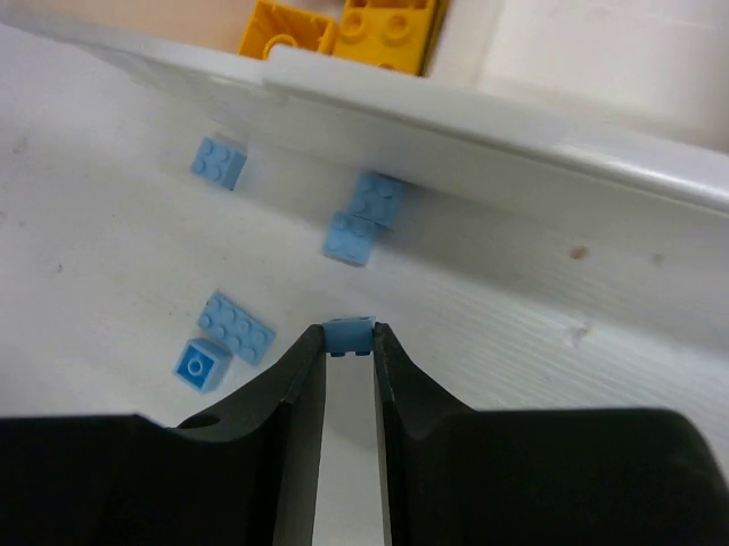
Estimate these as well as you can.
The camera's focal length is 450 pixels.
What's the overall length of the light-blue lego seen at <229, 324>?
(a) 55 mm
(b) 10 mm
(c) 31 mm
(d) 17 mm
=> c
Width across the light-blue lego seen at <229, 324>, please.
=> 15 mm
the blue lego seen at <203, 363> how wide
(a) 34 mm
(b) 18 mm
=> b
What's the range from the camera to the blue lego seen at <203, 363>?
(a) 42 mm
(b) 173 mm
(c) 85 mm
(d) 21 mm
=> b
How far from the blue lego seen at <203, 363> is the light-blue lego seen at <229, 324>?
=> 18 mm
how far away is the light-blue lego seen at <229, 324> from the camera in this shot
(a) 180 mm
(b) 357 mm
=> a
